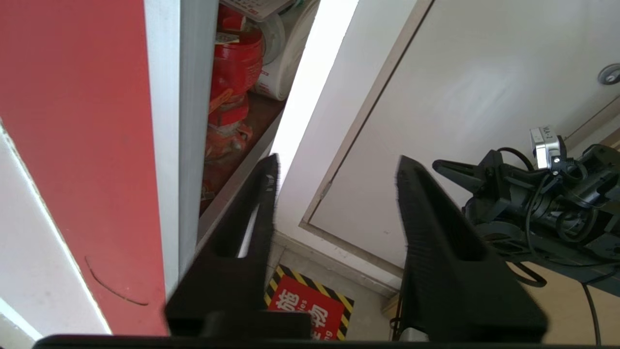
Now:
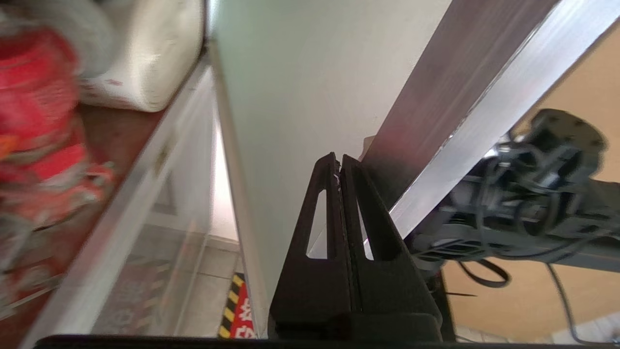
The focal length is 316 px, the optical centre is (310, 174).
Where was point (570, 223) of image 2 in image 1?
[605, 239]
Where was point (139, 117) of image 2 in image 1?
[266, 103]
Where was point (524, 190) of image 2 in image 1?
[569, 203]
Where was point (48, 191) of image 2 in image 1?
[219, 135]
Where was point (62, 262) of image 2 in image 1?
[213, 185]
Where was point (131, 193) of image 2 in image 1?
[260, 152]
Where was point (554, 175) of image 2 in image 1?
[596, 193]
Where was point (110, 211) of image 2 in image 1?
[246, 160]
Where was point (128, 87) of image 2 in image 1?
[273, 79]
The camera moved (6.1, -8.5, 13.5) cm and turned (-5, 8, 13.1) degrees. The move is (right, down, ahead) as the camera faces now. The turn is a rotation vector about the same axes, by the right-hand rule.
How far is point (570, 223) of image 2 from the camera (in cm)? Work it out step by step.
In image 1: (605, 239)
Lens distortion: small
Without the rotation = (605, 239) rotated by (5, -8, -13.1) degrees = (534, 150)
Parallax in y = 150 - 223 = -73 px
Pixels from centre = 150 - 174 = -24 px
Depth = (focal length * move down - pixels from centre * move ahead) / parallax = (316 * (-8.5) - (-24) * 13.5) / (-73) = (-2686 - (-324)) / (-73) = -2362 / (-73) = 32.4 cm
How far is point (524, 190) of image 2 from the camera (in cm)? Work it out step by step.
In image 1: (569, 203)
Lens distortion: small
Without the rotation = (569, 203) rotated by (5, -8, -13.1) degrees = (500, 125)
Parallax in y = 125 - 190 = -65 px
Pixels from centre = 125 - 174 = -49 px
Depth = (focal length * move down - pixels from centre * move ahead) / parallax = (316 * (-8.5) - (-49) * 13.5) / (-65) = (-2686 - (-661.5)) / (-65) = -2024.5 / (-65) = 31.1 cm
